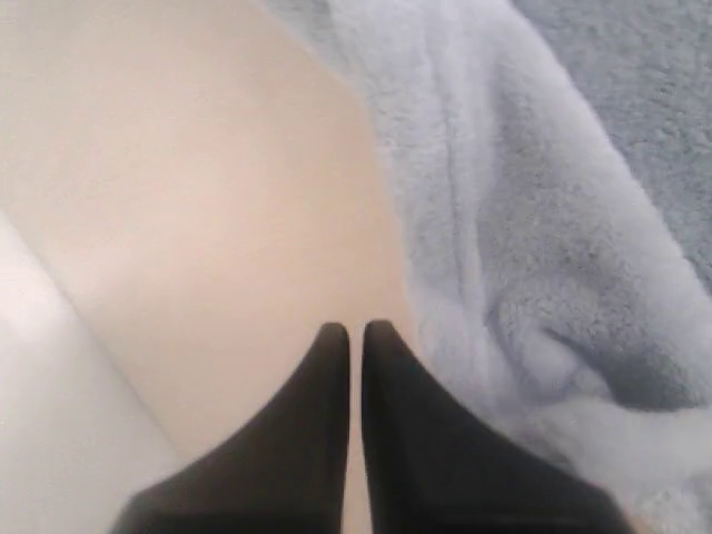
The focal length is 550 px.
Q1. which one closer to camera, the point at [132, 73] or the point at [328, 126]?
A1. the point at [328, 126]

Q2. which one closer to camera, the point at [51, 457] or the point at [184, 329]?
A2. the point at [184, 329]

Q3. which one closer to camera, the point at [48, 290] or the point at [61, 88]?
A3. the point at [61, 88]

Q4. How far off is the point at [19, 191] from whoever took this picture?
A4. 496 millimeters

